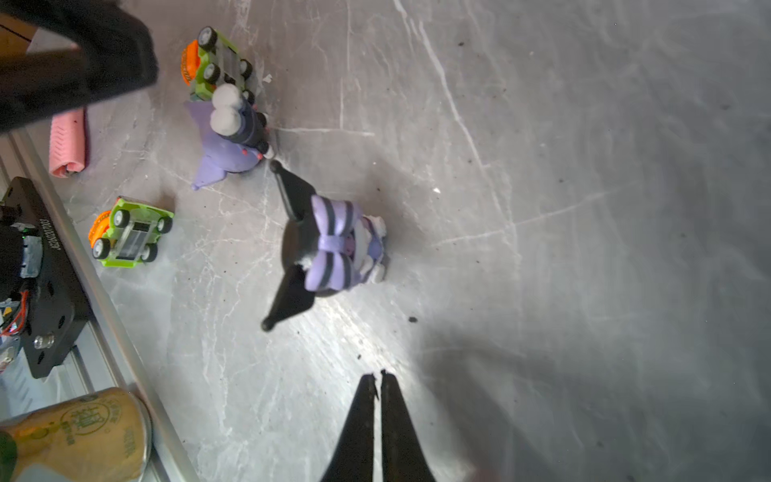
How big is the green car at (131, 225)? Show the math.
Real span ≈ 4.6 cm
Opposite edges: (117, 266), (140, 201)
Span in the image = sqrt((140 - 117)^2 + (266 - 201)^2) = 69 px
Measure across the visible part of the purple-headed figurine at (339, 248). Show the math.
Real span ≈ 4.5 cm
Opposite edges: (282, 246), (384, 251)
Span in the image = sqrt((384 - 282)^2 + (251 - 246)^2) = 102 px
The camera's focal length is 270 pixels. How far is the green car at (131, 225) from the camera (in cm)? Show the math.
Depth = focal length * real span / span in the image = 270 * 4.6 / 69 = 18.0 cm
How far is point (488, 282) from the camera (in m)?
0.115
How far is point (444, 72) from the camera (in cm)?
13.5
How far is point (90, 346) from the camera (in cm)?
21.1
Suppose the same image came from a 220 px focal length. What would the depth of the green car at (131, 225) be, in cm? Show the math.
Depth = focal length * real span / span in the image = 220 * 4.6 / 69 = 14.7 cm
